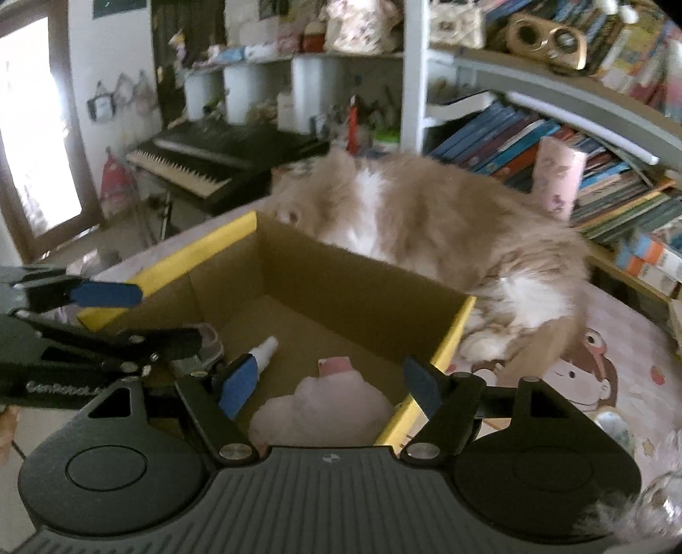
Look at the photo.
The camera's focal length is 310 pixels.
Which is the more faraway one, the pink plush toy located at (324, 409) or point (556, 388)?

point (556, 388)

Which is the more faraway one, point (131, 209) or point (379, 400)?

point (131, 209)

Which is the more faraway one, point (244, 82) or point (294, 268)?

point (244, 82)

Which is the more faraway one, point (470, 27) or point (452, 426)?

point (470, 27)

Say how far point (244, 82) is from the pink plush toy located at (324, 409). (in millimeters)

1211 mm

